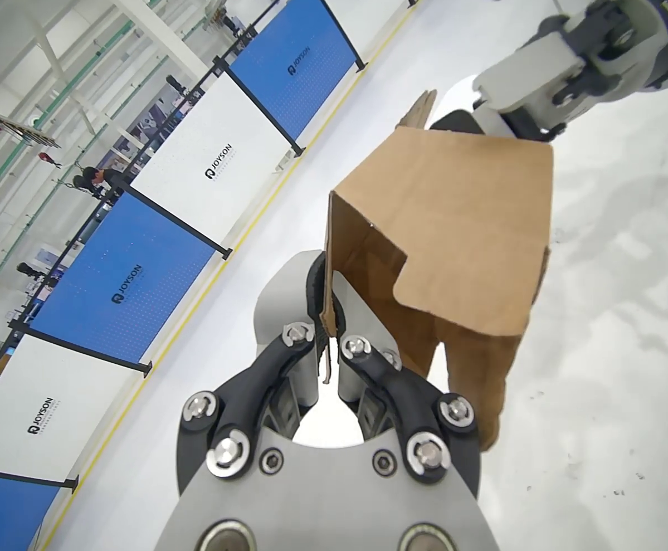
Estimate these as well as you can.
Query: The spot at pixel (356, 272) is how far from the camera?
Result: 5.8 in.
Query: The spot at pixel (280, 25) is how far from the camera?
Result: 101.0 in.
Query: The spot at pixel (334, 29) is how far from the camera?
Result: 114.7 in.
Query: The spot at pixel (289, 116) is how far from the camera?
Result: 112.5 in.
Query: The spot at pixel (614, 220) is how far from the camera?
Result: 11.1 in.
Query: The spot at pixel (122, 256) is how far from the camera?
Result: 87.5 in.
